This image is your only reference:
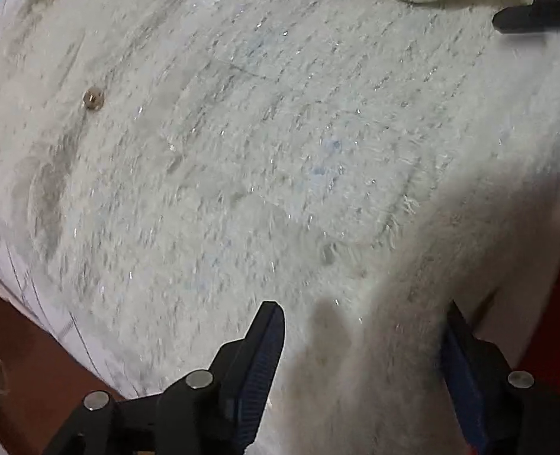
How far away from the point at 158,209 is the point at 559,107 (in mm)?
206

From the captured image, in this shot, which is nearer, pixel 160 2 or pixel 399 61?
pixel 399 61

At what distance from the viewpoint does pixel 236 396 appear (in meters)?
0.079

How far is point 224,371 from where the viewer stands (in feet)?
0.289

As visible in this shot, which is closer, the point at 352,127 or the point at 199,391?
the point at 199,391

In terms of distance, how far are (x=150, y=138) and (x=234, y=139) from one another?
0.177 feet

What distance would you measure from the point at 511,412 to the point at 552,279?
0.319 feet

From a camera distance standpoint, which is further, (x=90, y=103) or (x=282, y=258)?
(x=90, y=103)

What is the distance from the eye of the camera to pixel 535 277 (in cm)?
12.9

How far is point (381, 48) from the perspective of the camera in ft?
0.530

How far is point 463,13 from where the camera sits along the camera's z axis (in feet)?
0.498

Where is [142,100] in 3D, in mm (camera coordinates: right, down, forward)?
(-85, -74, 198)

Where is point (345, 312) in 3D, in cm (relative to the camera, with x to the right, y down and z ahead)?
(2.7, 3.7, 15.2)

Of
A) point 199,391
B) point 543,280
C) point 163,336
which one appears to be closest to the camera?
point 199,391

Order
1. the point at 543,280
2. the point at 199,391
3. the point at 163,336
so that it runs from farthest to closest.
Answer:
the point at 163,336 > the point at 543,280 > the point at 199,391

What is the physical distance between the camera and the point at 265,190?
0.557ft

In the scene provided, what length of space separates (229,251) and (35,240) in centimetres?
14.7

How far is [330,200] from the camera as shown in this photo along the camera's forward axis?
0.160 meters

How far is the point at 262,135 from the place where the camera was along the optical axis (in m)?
0.172

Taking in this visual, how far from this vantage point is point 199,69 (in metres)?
0.186

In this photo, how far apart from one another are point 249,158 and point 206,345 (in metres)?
0.093

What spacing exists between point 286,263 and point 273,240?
12 mm

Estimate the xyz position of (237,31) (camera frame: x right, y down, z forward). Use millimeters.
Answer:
(-28, -109, 182)
